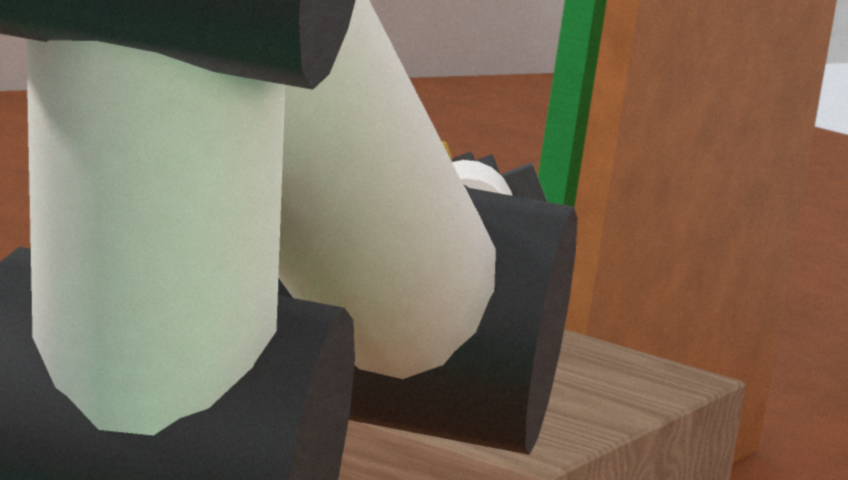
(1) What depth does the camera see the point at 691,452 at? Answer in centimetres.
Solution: 307.3
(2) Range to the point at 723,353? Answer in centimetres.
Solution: 364.0
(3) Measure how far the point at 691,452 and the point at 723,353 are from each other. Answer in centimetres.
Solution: 57.8
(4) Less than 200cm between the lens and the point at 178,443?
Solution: Yes.
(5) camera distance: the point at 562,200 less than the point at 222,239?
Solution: No.
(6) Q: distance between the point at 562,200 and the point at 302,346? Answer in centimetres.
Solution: 240.6
